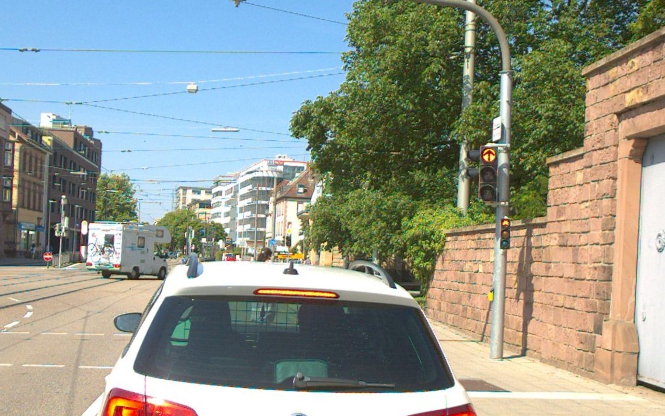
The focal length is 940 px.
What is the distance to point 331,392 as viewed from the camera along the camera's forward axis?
355cm

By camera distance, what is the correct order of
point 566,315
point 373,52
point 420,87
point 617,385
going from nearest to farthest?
1. point 617,385
2. point 566,315
3. point 420,87
4. point 373,52

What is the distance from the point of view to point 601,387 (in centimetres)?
1134

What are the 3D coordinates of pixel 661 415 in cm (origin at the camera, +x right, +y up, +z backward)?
(313, -189, -920)

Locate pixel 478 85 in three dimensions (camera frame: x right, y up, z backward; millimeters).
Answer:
(4027, 3247, -26766)

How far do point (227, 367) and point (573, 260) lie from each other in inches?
420

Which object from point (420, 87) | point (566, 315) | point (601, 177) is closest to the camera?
point (601, 177)

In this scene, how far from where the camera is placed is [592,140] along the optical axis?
12.9 meters

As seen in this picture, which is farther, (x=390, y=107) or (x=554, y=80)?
(x=390, y=107)

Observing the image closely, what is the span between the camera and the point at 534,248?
15.4 meters

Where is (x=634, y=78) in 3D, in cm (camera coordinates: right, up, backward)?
(361, 147, -1171)

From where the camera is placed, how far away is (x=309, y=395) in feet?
11.8

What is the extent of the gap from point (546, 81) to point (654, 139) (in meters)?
9.41

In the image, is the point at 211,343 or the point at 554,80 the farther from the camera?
the point at 554,80

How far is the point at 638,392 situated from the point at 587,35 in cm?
1437

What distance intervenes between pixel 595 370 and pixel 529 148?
10.3 metres

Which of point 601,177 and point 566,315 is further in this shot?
point 566,315

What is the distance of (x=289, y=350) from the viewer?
3.89 meters

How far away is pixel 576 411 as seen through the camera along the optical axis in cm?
929

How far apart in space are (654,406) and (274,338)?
24.1 ft

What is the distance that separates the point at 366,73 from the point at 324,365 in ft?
74.1

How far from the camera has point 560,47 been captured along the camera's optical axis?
80.1 ft

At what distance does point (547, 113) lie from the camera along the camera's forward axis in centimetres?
1993
